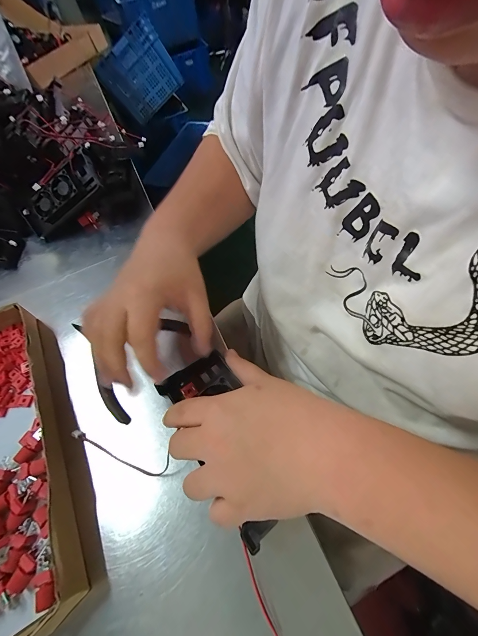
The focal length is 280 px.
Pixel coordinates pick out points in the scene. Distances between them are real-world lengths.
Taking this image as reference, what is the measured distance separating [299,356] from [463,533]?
184mm

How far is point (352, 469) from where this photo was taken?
16.0 cm

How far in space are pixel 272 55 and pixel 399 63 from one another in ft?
0.350

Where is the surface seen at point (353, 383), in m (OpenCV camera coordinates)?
(0.112, 0.065, 0.274)

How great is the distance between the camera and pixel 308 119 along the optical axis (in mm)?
214

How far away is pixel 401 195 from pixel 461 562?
20.1 cm

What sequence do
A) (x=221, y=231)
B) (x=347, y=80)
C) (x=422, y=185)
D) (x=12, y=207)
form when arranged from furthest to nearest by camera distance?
1. (x=12, y=207)
2. (x=221, y=231)
3. (x=347, y=80)
4. (x=422, y=185)

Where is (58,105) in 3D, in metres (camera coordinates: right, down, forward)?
(-0.379, -0.446, 0.585)

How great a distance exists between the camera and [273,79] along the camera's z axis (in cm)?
22.9

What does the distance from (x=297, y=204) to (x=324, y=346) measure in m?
0.140

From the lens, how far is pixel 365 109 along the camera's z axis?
180mm

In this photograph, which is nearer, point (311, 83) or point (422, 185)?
point (422, 185)

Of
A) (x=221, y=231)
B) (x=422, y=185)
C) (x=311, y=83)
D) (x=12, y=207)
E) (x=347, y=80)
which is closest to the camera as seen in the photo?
(x=422, y=185)

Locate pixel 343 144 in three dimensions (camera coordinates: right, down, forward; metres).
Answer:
(0.074, -0.124, 0.199)

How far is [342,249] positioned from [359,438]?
0.147 metres

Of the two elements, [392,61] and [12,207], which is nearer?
[392,61]

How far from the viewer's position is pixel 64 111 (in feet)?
1.990

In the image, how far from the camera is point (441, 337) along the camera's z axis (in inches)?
7.05

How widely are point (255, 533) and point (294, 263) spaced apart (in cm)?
22.6

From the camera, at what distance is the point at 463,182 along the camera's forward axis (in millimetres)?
144

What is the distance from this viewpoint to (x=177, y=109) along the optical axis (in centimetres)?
191.7

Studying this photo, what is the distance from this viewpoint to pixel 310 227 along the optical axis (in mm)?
246

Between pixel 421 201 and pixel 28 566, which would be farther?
pixel 28 566
